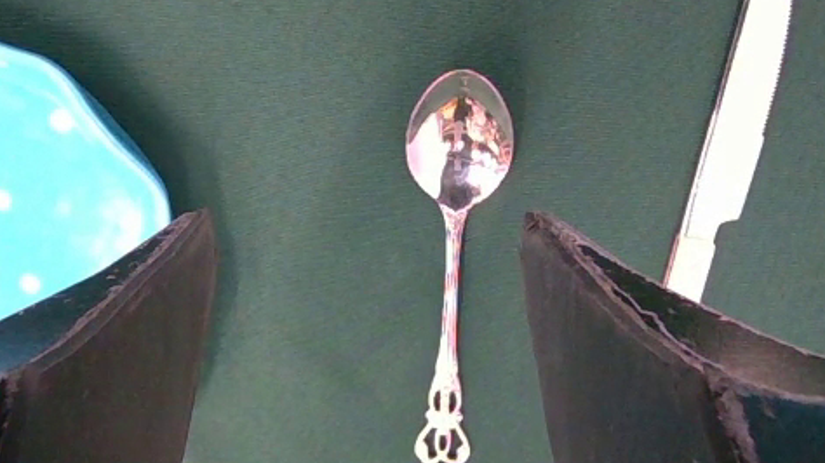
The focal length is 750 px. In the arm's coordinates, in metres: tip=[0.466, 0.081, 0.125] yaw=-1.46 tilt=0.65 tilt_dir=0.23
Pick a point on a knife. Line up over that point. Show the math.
Knife: pixel (749, 80)
Where the gripper would land: (399, 116)
Gap right in the picture: about 0.111 m
Gap up in the picture: about 0.014 m
Picture right, in the arm's axes = (cos(yaw), sin(yaw)) = (cos(-1.46), sin(-1.46)) = (0.111, -0.994)
Picture up, in the arm's axes = (-sin(yaw), cos(yaw)) = (0.994, 0.111)
Move = gap right * picture right + gap up * picture up = 0.111 * (0.111, -0.994) + 0.014 * (0.994, 0.111) = (0.026, -0.109) m
Goal = tip + move = (0.466, 0.081) + (0.026, -0.109) = (0.492, -0.028) m
Distance to move = sqrt(0.026^2 + (-0.109)^2) = 0.112 m
Lined up to begin with (within 0.02 m)? 0.112 >= 0.02, so no
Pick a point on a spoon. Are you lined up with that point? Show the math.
Spoon: pixel (456, 141)
Where the gripper would land: (399, 116)
Gap right in the picture: about 0.019 m
Gap up in the picture: about -0.004 m
Picture right, in the arm's axes = (cos(yaw), sin(yaw)) = (cos(-1.46), sin(-1.46)) = (0.111, -0.994)
Picture up, in the arm's axes = (-sin(yaw), cos(yaw)) = (0.994, 0.111)
Move = gap right * picture right + gap up * picture up = 0.019 * (0.111, -0.994) + (-0.004) * (0.994, 0.111) = (-0.002, -0.019) m
Goal = tip + move = (0.466, 0.081) + (-0.002, -0.019) = (0.464, 0.062) m
Distance to move = sqrt((-0.002)^2 + (-0.019)^2) = 0.019 m
Lined up (within 0.02 m)? 0.019 < 0.02, so yes
